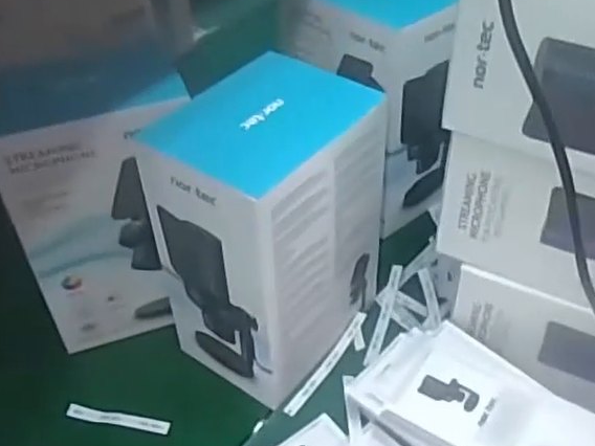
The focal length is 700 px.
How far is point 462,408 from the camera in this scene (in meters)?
0.50

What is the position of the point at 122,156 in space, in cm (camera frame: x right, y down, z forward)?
(-12.9, -4.8, 51.8)

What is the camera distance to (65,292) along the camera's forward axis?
1.890 ft

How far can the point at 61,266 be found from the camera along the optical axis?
0.56 meters

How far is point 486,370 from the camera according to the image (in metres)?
0.52

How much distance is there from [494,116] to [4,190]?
0.34 metres

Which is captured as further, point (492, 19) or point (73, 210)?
point (73, 210)

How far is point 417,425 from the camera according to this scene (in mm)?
492

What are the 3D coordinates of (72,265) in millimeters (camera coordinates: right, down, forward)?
(-182, 35, 565)

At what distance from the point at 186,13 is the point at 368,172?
53.8 cm

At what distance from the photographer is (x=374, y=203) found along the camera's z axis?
0.56 m

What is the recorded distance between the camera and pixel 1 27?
2.474 feet

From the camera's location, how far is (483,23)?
40.4 centimetres

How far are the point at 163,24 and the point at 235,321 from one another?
0.54 metres

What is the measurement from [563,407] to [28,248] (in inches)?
16.35

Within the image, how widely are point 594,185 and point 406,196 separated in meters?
0.28

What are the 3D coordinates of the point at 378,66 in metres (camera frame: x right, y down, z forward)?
(0.069, -0.133, 0.602)

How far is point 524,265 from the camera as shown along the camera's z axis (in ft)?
1.64

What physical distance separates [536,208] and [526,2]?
5.68 inches

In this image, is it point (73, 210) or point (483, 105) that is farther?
point (73, 210)
